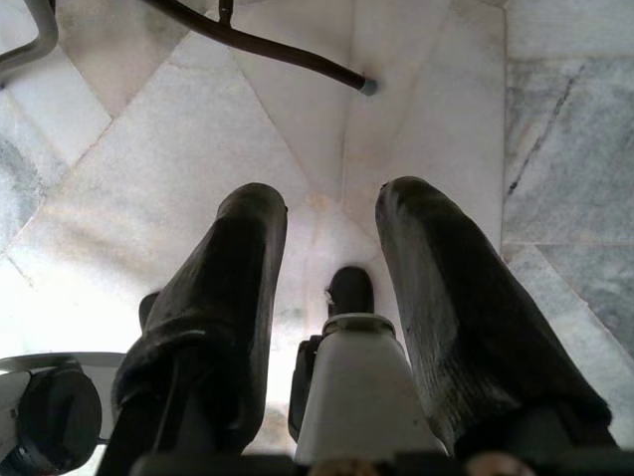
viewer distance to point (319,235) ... 65 cm
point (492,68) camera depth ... 63 cm
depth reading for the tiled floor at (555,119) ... 63 cm
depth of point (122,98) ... 67 cm
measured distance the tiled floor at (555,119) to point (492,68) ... 13 cm
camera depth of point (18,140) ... 69 cm
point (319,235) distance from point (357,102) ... 22 cm
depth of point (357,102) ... 64 cm
